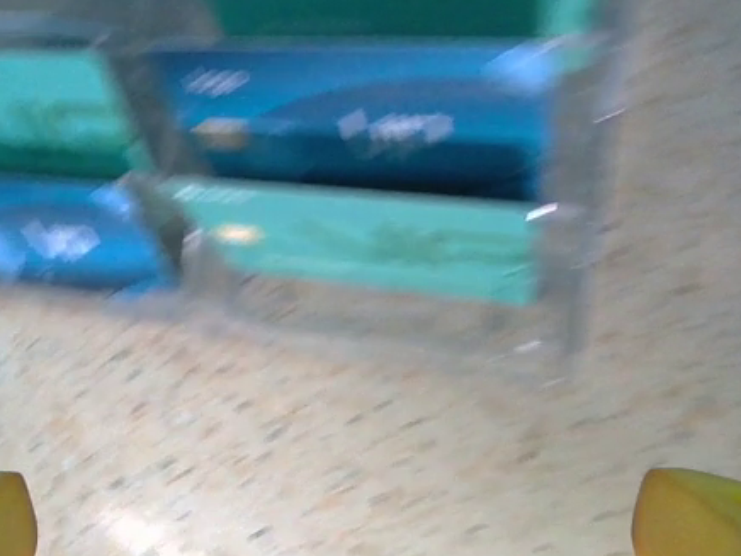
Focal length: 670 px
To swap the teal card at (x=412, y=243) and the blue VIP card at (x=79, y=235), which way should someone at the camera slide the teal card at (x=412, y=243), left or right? left
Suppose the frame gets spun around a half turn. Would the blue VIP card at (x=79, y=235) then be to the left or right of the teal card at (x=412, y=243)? right
